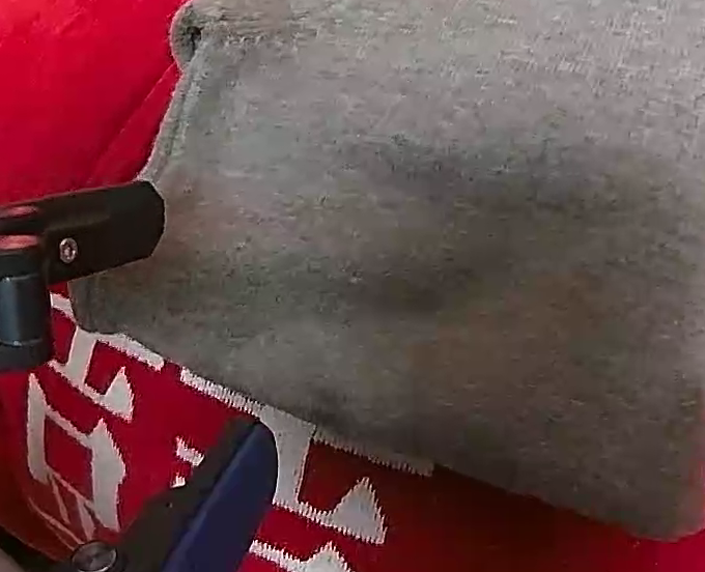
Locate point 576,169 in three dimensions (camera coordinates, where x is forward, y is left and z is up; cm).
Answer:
(16.0, -5.9, 3.1)

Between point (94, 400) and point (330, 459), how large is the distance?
11.1 cm

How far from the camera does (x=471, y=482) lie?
189mm

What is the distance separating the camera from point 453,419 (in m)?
0.164

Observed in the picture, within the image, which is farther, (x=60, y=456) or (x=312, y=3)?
(x=60, y=456)

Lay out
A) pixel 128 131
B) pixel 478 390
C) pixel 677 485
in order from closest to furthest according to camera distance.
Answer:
pixel 677 485, pixel 478 390, pixel 128 131

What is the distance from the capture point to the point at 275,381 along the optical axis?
0.192 metres

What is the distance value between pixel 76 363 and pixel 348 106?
0.165 meters

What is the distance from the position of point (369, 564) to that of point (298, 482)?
3.6 cm

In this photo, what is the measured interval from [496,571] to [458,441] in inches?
2.04

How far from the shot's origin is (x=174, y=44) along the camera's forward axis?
0.665 feet

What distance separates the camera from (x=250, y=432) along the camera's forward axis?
0.361 ft

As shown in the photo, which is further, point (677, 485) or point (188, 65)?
point (188, 65)

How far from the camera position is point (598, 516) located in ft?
0.486

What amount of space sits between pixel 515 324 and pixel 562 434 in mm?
31

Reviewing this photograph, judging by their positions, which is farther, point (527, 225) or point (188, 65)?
point (188, 65)

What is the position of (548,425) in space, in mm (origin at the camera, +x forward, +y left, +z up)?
(152, -48, -36)

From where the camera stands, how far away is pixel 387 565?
194 millimetres

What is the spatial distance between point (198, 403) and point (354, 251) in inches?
3.71

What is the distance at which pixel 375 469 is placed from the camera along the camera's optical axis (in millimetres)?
202

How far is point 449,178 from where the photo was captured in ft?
0.565

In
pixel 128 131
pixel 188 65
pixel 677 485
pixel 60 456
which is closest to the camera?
pixel 677 485

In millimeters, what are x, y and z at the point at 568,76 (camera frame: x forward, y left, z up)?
(167, -60, 60)
